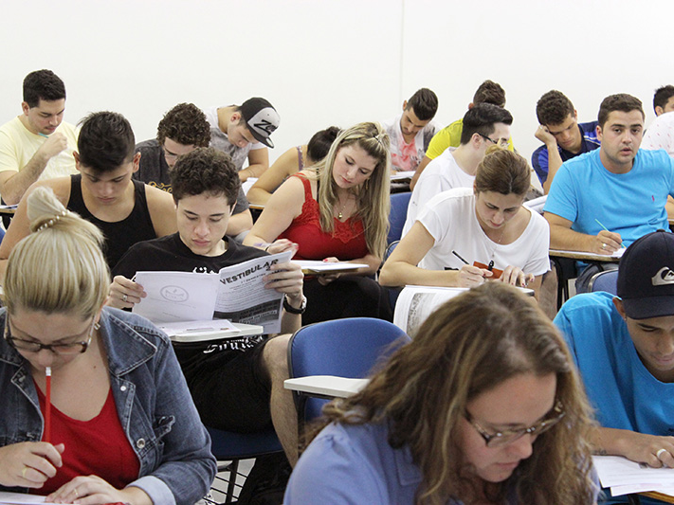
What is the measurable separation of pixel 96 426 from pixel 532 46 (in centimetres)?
736

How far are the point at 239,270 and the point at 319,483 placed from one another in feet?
4.14

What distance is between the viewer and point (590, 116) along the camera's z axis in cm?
810

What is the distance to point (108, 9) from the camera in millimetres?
5981

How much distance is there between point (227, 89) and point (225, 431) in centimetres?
482

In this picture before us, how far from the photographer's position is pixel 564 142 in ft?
17.7

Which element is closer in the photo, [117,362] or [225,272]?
[117,362]

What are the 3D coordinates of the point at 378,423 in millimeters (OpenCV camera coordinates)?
(53, 219, 996)

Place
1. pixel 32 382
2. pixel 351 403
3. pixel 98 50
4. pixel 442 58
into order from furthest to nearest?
pixel 442 58 → pixel 98 50 → pixel 32 382 → pixel 351 403

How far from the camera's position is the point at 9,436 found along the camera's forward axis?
4.32 ft

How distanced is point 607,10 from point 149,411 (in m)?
7.82

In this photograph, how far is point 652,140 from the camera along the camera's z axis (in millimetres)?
5417

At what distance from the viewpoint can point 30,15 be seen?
568 cm

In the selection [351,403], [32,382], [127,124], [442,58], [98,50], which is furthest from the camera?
[442,58]

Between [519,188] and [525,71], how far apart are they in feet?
18.1

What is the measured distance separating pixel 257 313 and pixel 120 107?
4.27 metres

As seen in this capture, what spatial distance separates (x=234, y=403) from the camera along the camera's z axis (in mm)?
2127

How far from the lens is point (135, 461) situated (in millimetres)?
1399

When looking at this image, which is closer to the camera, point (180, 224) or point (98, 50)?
point (180, 224)

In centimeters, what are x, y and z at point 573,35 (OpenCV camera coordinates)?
(242, -222, 798)

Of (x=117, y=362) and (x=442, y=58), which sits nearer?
(x=117, y=362)

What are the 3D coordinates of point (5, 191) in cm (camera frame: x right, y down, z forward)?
(-177, -32, 411)

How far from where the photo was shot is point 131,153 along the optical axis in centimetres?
255
